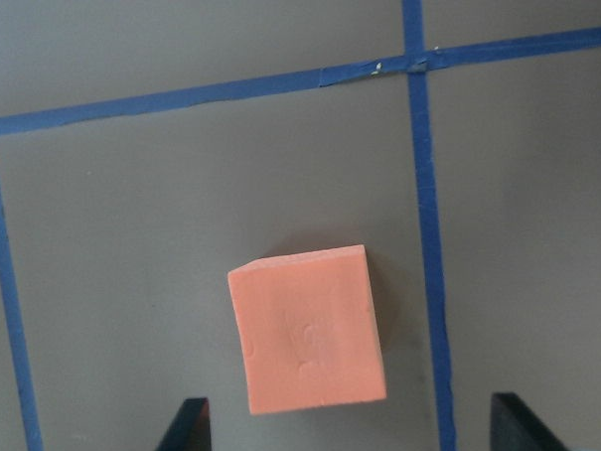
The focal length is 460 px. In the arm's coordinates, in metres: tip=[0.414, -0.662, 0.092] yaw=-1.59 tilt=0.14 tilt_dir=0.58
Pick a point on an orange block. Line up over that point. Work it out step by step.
Orange block: at (303, 305)
Where the gripper would land: (348, 379)
Error right in the picture ~ -0.018 m
Error up in the picture ~ 0.032 m
Picture right, in the arm's axes = (cos(yaw), sin(yaw)) = (cos(-1.59), sin(-1.59)) = (-0.019, -1.000)
Picture up, in the arm's axes = (-sin(yaw), cos(yaw)) = (1.000, -0.019)
Move = error right * picture right + error up * picture up = -0.018 * (-0.019, -1.000) + 0.032 * (1.000, -0.019) = (0.032, 0.017) m
Target = tip + move = (0.414, -0.662) + (0.032, 0.017) = (0.446, -0.645) m
Distance to move = sqrt(0.032**2 + 0.017**2) = 0.036 m
Lined up already (within 0.02 m)? 0.036 >= 0.02, so no
